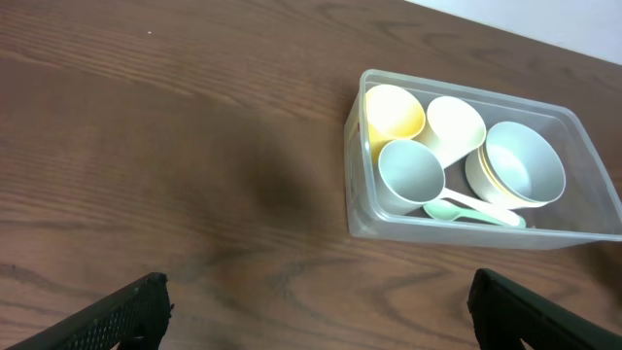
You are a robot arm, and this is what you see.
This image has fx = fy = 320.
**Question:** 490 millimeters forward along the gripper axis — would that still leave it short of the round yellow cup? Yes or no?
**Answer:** no

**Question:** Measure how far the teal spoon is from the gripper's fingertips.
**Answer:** about 358 millimeters

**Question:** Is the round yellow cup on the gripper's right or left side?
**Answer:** right

